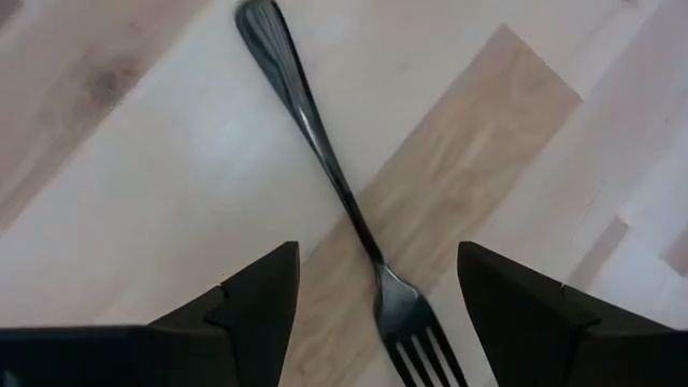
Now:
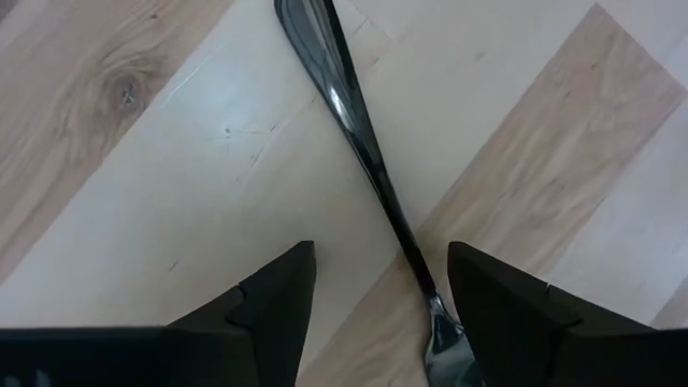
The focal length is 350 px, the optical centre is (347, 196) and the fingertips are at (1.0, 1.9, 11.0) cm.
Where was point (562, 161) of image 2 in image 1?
[475, 154]
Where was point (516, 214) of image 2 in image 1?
[435, 197]
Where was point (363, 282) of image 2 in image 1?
[310, 242]
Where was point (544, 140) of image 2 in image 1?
[459, 135]
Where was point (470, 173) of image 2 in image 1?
[395, 160]
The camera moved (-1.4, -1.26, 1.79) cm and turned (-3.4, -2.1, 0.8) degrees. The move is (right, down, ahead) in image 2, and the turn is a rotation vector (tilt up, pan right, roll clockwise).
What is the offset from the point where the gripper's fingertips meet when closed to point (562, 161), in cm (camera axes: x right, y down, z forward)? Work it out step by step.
In image 1: (475, 154)
Lens distortion: small
Corrected for the turn = (475, 154) rotated by (3.4, 2.1, -0.8) degrees = (490, 130)
Disparity in x = 490 − 562 = -72 px
Pixels from centre = 490 − 347 = 143 px
Depth = (focal length × move right − pixels from centre × move ahead) / disparity = (350 × (-1.4) − 143 × 1.79) / (-72) = (-490 − 255.97) / (-72) = -745.97 / (-72) = 10.4 cm
Right of the camera = (x − centre x) × depth / focal length = (562 − 347) × 10.4 / 350 = 6.4 cm
Down from the camera = (y − centre y) × depth / focal length = (161 − 196) × 10.4 / 350 = -1.0 cm
From the fingertips = (right, down, depth) − fingertips = (6.4, -1.0, 10.4) − (1.0, 1.9, 11.0) = (5.4, -2.9, -0.6) cm
Between the fingers? no
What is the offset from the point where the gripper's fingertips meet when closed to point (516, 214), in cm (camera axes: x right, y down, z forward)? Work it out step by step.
In image 1: (435, 197)
Lens distortion: small
Corrected for the turn = (435, 197) rotated by (3.4, 2.1, -0.8) degrees = (449, 175)
Disparity in x = 449 − 516 = -67 px
Pixels from centre = 449 − 347 = 102 px
Depth = (focal length × move right − pixels from centre × move ahead) / disparity = (350 × (-1.4) − 102 × 1.79) / (-67) = (-490 − 182.58) / (-67) = -672.58 / (-67) = 10.0 cm
Right of the camera = (x − centre x) × depth / focal length = (516 − 347) × 10.0 / 350 = 4.8 cm
Down from the camera = (y − centre y) × depth / focal length = (214 − 196) × 10.0 / 350 = 0.5 cm
From the fingertips = (right, down, depth) − fingertips = (4.8, 0.5, 10.0) − (1.0, 1.9, 11.0) = (3.8, -1.4, -1.0) cm
Between the fingers? maybe
